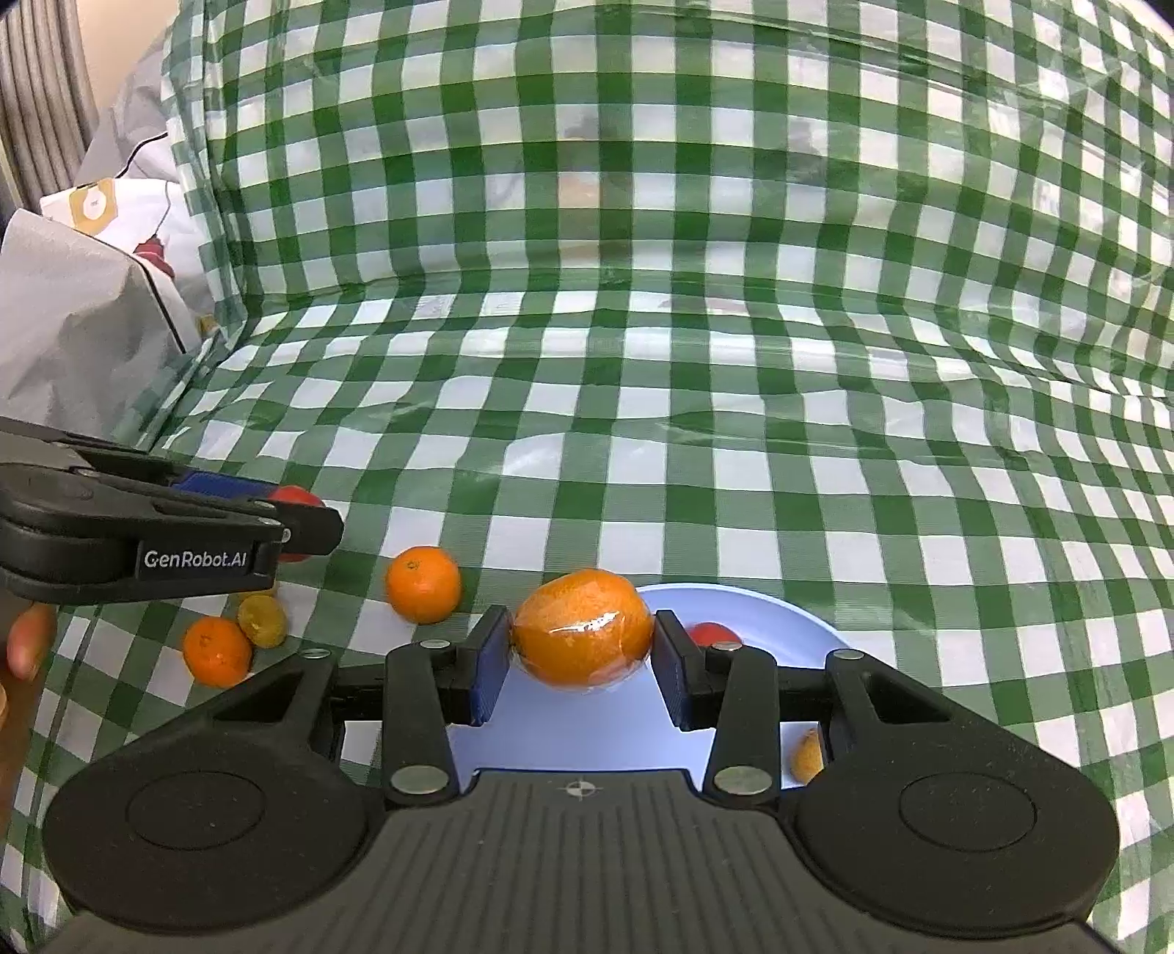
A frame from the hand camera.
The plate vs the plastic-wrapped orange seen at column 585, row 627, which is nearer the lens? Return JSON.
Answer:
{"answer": "plastic-wrapped orange"}
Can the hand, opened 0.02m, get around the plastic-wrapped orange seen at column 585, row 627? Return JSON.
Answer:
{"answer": false}
